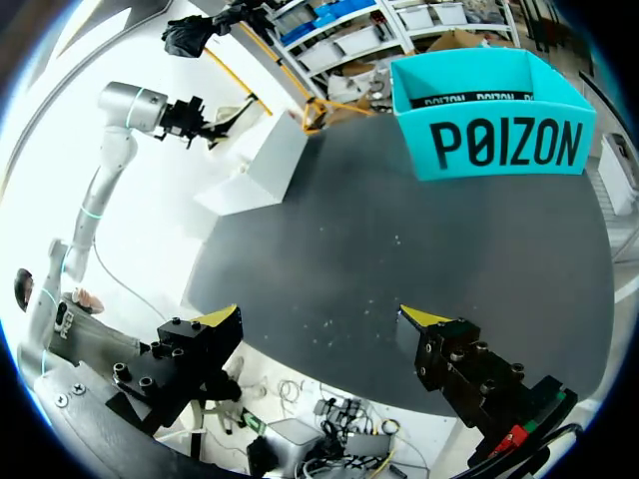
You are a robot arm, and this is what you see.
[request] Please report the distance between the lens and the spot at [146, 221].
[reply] 112.3 centimeters
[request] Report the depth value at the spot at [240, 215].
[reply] 69.9 centimeters
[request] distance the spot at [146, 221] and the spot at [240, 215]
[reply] 105.3 centimeters
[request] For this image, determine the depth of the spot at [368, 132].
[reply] 52.5 centimeters
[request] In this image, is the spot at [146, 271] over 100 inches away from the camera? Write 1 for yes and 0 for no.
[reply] 0
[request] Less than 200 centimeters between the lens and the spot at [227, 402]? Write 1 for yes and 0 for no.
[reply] 1
